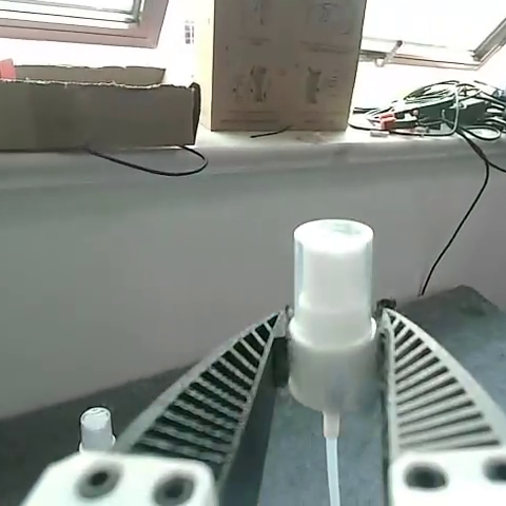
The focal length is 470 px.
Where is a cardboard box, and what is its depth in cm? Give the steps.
Location: (277, 60)
Edge pixels: (197, 65), (356, 65)
Span in the image = 356 - 197 = 159 px
Physical span ~ 18.5 cm
Depth = focal length * physical span / span in the image = 470 * 18.5 / 159 = 54.7 cm
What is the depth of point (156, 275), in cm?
50.5
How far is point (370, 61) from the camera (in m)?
1.160
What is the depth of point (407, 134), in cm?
63.6
